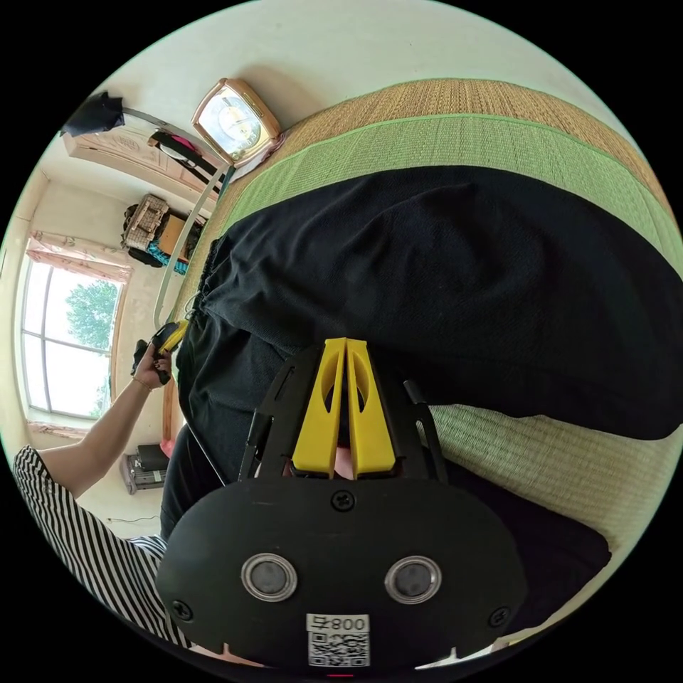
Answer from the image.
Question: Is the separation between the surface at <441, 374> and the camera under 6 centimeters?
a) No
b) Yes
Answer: a

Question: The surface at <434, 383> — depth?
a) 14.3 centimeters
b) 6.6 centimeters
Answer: a

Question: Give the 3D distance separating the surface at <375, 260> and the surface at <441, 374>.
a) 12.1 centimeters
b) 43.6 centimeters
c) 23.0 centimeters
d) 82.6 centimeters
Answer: a

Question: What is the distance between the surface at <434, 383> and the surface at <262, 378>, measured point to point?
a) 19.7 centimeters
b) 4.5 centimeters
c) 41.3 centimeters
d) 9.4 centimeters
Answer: a

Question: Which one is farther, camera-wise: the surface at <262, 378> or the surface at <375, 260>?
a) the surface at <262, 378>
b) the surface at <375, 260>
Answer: a

